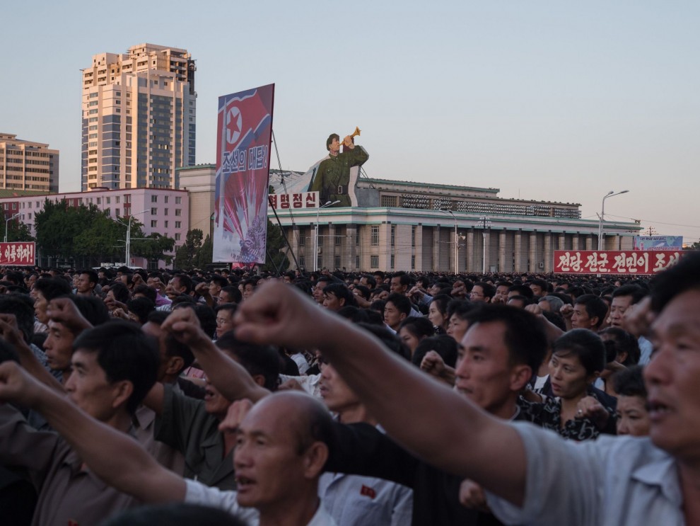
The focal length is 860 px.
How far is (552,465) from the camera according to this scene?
5.60 ft

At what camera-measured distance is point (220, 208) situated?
19984mm

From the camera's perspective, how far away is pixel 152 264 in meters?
78.6

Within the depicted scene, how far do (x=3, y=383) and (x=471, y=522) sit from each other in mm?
1494

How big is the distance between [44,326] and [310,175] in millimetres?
70330

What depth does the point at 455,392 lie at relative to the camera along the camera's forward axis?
1750 millimetres

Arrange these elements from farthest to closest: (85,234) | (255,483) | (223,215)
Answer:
1. (85,234)
2. (223,215)
3. (255,483)

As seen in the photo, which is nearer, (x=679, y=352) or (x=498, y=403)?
(x=679, y=352)

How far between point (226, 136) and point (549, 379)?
14863 millimetres

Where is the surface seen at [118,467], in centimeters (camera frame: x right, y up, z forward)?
(-70, -62, 259)

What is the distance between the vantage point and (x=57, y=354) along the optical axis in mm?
4613

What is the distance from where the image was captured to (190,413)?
3.70 metres

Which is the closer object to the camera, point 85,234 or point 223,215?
point 223,215

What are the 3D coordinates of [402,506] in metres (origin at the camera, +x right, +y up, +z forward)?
(0.21, -0.96, 3.39)

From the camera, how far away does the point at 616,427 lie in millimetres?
4023

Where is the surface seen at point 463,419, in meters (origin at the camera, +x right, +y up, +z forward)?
(0.23, -0.31, 1.70)

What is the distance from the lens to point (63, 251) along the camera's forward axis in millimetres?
71625

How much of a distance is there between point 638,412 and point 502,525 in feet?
4.32

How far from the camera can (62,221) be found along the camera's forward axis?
233 feet

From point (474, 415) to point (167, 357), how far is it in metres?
3.26

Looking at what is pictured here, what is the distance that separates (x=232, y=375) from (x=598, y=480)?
1683 mm

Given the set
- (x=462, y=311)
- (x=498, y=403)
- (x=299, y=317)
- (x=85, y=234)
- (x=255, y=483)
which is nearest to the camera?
(x=299, y=317)

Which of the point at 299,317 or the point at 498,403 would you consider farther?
the point at 498,403
